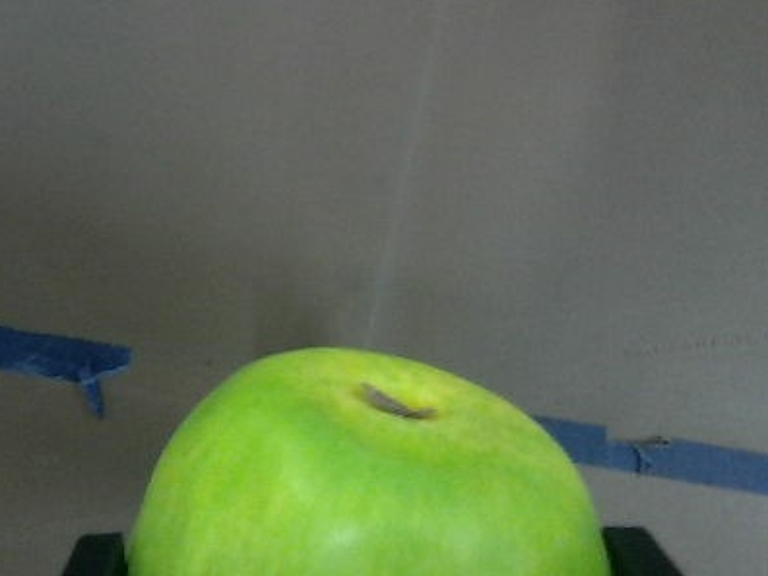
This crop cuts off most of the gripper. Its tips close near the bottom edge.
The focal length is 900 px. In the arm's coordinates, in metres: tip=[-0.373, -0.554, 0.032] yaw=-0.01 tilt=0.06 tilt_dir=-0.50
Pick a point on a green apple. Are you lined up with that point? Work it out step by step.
Green apple: at (363, 530)
Where the gripper would land: (358, 560)
Offset right in the picture ~ -0.003 m
Offset up in the picture ~ 0.020 m
Picture right, in the arm's axes = (cos(yaw), sin(yaw)) = (cos(-0.01), sin(-0.01)) = (1.000, -0.010)
Picture up, in the arm's axes = (-sin(yaw), cos(yaw)) = (0.010, 1.000)
Move = offset right * picture right + offset up * picture up = -0.003 * (1.000, -0.010) + 0.020 * (0.010, 1.000) = (-0.003, 0.020) m
Goal = tip + move = (-0.373, -0.554) + (-0.003, 0.020) = (-0.376, -0.534) m
Length of the move = sqrt((-0.003)**2 + 0.020**2) = 0.02022 m
Lined up (within 0.02 m)? 0.02022 >= 0.02, so no
